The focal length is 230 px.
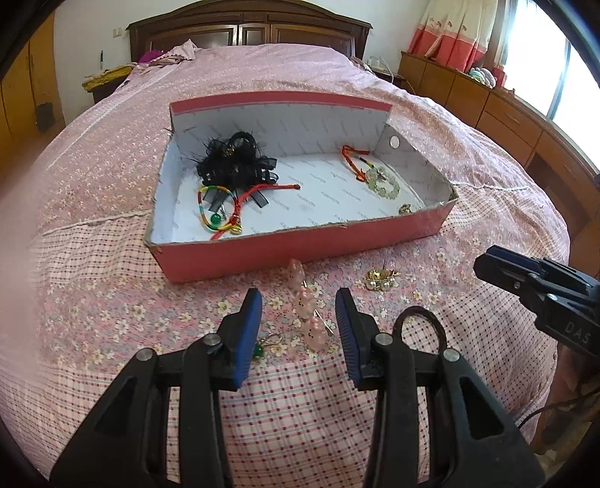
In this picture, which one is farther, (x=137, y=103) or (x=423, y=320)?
(x=137, y=103)

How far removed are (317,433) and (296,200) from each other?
0.649ft

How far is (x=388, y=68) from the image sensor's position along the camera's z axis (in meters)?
1.477

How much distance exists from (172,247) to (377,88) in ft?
2.594

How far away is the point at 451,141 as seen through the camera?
1.262 feet

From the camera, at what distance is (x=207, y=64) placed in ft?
2.940

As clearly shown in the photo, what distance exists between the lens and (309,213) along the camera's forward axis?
216 mm

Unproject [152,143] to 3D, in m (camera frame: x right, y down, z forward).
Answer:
(-0.222, -0.148, 0.283)

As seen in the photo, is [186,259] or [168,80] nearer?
[186,259]

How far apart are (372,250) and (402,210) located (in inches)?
2.74

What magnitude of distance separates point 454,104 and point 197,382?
214.3 centimetres

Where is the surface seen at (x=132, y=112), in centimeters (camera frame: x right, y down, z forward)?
(-40.9, -31.8, 40.3)

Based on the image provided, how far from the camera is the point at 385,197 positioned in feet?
0.805

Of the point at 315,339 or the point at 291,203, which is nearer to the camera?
the point at 315,339

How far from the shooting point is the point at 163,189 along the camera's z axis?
6.68 inches

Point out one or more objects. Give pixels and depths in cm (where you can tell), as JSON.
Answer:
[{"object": "red cardboard box", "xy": [300, 247], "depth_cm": 15.6}, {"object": "gold pearl brooch", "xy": [380, 279], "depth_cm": 17.6}, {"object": "black hair tie", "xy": [234, 159]}, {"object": "green bead bracelet", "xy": [382, 183]}, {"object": "pink hair clip", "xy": [307, 308], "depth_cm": 15.1}, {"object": "green-stone earring", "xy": [259, 349]}]

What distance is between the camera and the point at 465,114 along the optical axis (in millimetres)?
1238

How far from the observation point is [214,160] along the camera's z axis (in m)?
0.203
